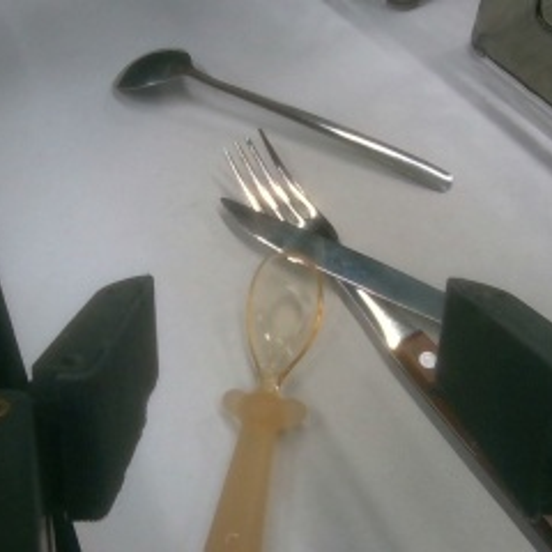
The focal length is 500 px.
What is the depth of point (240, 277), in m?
0.198
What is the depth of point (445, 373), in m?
0.097
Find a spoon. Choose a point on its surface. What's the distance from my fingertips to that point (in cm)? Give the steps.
Where the fingertips would meet: pixel (292, 305), depth ≈ 11.2 cm
Spoon: pixel (284, 300), depth ≈ 19.0 cm
Ahead = object depth − fingertip depth = 19.0 − 11.2 = 7.8 cm
Right of the fingertips ≈ 0.3 cm
Down from the fingertips ≈ 0.3 cm
Distance = √(ahead² + right² + down²) = √(7.8² + 0.3² + 0.3²) = 7.8 cm
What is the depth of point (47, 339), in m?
0.193
